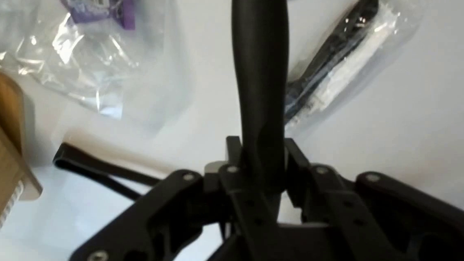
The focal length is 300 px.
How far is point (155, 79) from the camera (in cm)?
28.4
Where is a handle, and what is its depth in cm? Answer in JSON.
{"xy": [259, 14], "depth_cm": 12.1}
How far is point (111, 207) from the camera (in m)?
0.42
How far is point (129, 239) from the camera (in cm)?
8.7
